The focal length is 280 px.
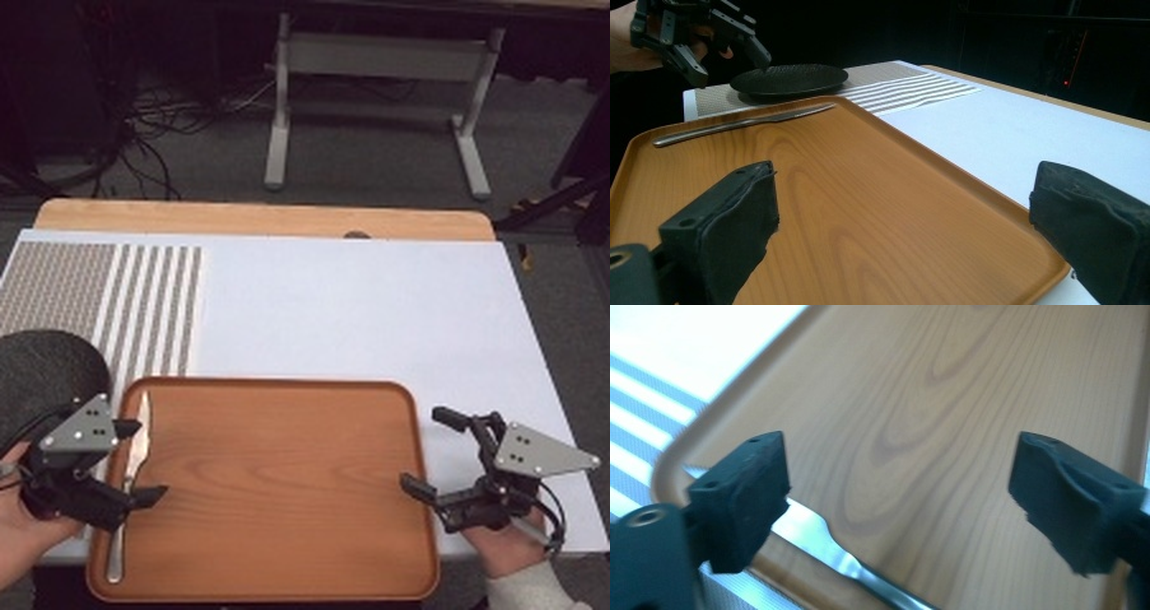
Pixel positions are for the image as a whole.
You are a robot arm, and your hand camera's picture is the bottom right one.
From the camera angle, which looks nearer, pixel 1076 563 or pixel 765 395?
pixel 1076 563

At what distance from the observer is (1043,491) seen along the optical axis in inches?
3.14

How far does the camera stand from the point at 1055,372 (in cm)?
21.7

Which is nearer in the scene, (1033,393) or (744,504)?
(744,504)

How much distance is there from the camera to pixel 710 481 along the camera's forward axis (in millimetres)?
69

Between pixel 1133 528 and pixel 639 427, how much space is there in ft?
0.87

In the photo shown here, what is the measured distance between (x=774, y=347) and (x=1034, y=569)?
23.4 cm

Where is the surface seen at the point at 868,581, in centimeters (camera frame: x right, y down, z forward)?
(-0.7, 6.7, 15.0)

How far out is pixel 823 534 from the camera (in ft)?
0.52

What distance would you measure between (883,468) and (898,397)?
58mm

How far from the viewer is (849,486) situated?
17.3cm

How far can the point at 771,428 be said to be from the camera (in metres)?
0.19

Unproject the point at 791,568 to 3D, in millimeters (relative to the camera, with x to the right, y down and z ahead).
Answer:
(-49, 61, 151)

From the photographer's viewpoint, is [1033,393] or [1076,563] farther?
[1033,393]

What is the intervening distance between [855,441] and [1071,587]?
0.498 feet

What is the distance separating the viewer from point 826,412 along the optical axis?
0.20 meters

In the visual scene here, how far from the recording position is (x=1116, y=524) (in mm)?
62
